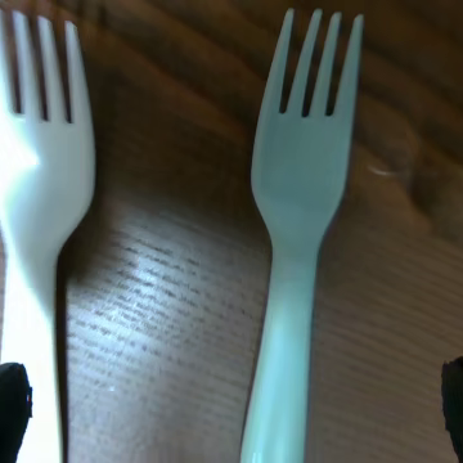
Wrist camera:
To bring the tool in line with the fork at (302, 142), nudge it right.
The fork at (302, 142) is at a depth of 11 cm.
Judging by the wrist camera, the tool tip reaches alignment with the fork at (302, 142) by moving up.
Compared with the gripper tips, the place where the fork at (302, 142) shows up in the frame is higher.
